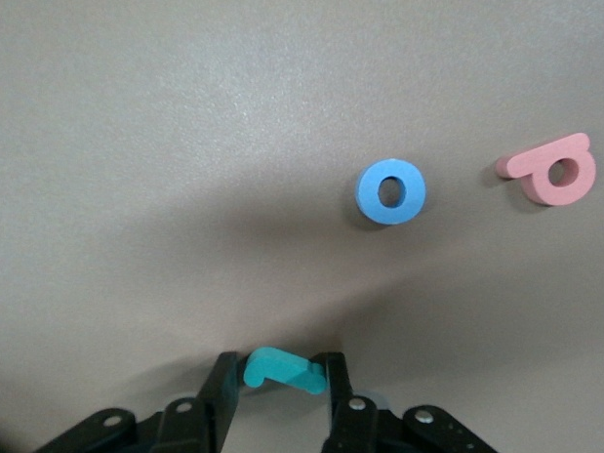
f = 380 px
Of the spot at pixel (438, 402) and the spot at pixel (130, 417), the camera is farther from the spot at pixel (438, 402).
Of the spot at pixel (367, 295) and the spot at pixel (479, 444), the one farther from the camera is the spot at pixel (367, 295).
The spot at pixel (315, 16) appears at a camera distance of 5 inches.
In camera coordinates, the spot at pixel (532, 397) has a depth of 6 inches.
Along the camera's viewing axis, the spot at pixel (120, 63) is 5 inches out.
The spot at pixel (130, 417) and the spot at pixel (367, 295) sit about 4 inches from each other.
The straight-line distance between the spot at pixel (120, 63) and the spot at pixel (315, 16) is 3 inches.
